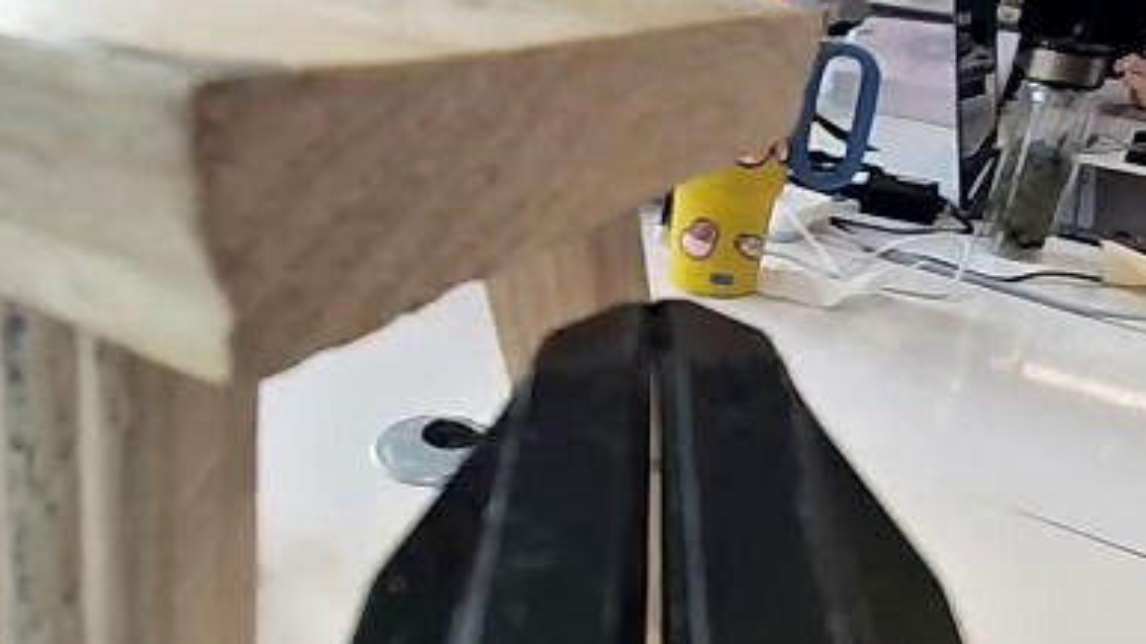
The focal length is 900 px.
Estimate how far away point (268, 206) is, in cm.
6.7
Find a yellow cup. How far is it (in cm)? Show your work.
Location: (722, 209)
Opposite edges: (675, 210), (766, 223)
Apparent size = sqrt((766 - 675)**2 + (223 - 210)**2) = 92 px
Physical size ~ 6.4 cm
Depth = focal length * physical size / apparent size = 900 * 6.4 / 92 = 62.6 cm
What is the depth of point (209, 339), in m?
0.067
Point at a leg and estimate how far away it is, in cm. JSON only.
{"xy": [102, 464], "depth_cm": 8.3}
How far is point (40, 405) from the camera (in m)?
0.083
